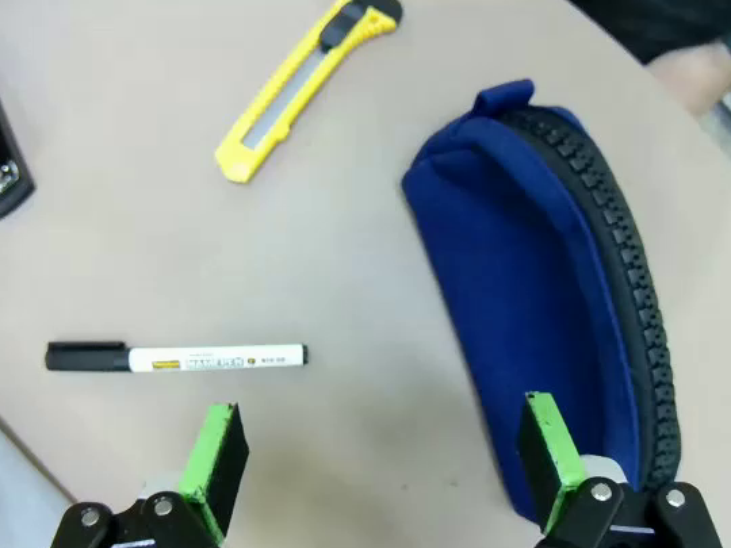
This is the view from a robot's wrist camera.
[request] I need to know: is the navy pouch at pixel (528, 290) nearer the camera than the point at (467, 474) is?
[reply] yep
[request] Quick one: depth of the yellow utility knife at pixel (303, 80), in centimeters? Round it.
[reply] 26 cm from the camera.
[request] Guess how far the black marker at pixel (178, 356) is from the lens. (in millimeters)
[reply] About 225 mm from the camera.
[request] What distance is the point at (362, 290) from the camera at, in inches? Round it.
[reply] Its depth is about 10 in.
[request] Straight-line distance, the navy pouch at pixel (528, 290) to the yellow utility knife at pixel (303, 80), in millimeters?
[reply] Around 161 mm.
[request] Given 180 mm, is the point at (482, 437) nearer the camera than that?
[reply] nope
